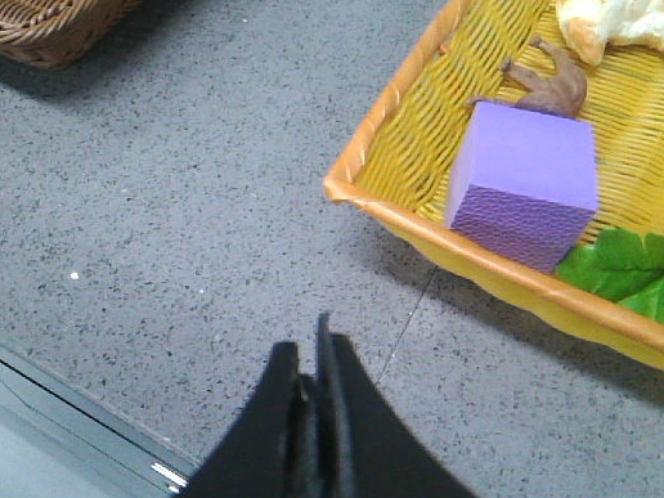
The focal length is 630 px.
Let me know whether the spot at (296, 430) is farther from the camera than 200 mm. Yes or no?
No
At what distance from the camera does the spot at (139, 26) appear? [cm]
46.8 cm
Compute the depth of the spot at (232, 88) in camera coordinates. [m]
0.438 m
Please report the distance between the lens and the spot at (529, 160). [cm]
31.3 cm
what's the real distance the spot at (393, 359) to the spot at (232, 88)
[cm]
22.3 cm
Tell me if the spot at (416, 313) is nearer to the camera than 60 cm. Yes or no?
Yes
